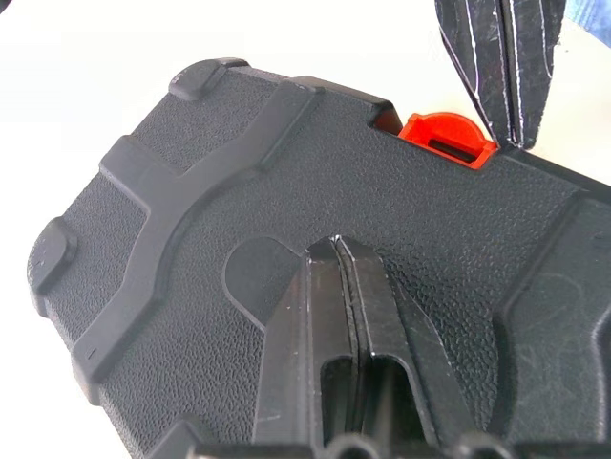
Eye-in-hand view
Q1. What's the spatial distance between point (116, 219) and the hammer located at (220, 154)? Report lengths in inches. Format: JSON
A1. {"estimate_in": null}

Q2. How far is the small orange latch from me, looking through this camera? Report lengths in inches. Format: JSON
A2. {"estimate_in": 4.9}

Q3. How far from the camera would you say point (522, 162) is? Report lengths in inches. Format: JSON
A3. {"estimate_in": 4.1}

